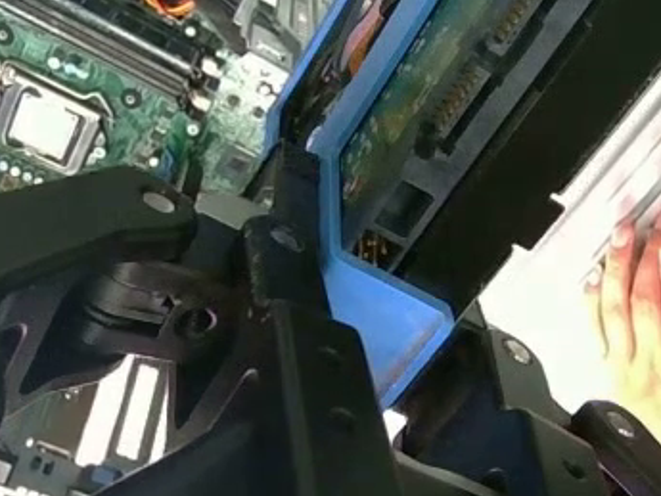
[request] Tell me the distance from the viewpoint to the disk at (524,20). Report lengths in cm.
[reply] 11.3 centimetres
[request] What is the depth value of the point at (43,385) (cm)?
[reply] 10.9 centimetres
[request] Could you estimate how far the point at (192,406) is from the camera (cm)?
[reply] 11.5 centimetres
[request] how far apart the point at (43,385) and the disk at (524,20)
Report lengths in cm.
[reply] 8.9 centimetres
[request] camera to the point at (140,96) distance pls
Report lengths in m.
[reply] 0.430 metres
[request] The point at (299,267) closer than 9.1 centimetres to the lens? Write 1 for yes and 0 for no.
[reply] 0
